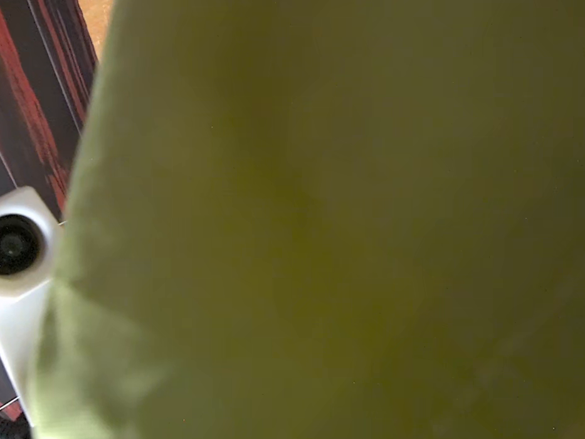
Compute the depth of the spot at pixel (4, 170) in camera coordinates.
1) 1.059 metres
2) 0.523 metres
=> 2
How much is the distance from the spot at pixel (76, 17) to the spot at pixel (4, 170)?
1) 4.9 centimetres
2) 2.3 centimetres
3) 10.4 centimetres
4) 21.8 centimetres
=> 4
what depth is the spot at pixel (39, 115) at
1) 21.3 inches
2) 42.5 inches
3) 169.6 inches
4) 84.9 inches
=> 1
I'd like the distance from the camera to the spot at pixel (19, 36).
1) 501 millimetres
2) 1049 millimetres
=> 1
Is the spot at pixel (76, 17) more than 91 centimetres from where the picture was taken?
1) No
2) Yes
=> 1
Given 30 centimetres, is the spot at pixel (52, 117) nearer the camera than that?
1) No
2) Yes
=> 1
